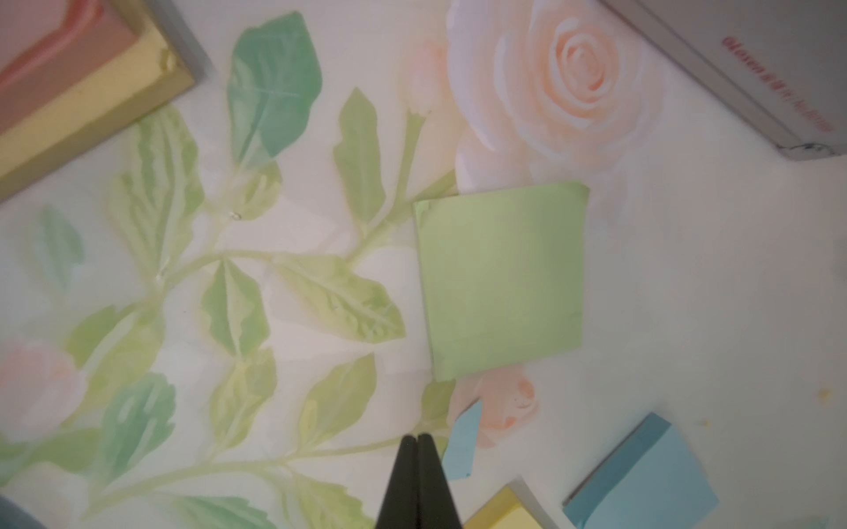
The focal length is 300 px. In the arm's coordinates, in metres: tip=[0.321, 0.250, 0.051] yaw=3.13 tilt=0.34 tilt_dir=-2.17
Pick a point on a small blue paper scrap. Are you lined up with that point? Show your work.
Small blue paper scrap: at (457, 461)
Spot straight below the gripper: (398, 369)
Offset right in the image ≈ 0.032 m
Offset up in the image ≈ -0.053 m
Image right, in the arm's axes = (cos(yaw), sin(yaw)) = (cos(3.13), sin(3.13)) = (-1.000, 0.012)
Image up, in the arm's axes = (-sin(yaw), cos(yaw)) = (-0.012, -1.000)
Move = offset right × image right + offset up × image up = 0.032 × (-1.000, 0.012) + (-0.053) × (-0.012, -1.000) = (-0.031, 0.053) m
Goal = tip + move = (0.321, 0.250) + (-0.031, 0.053) = (0.290, 0.303) m
Distance to move = √((-0.031)² + 0.053²) = 0.061 m
Lined up (within 0.02 m)? 0.061 ≥ 0.02, so no
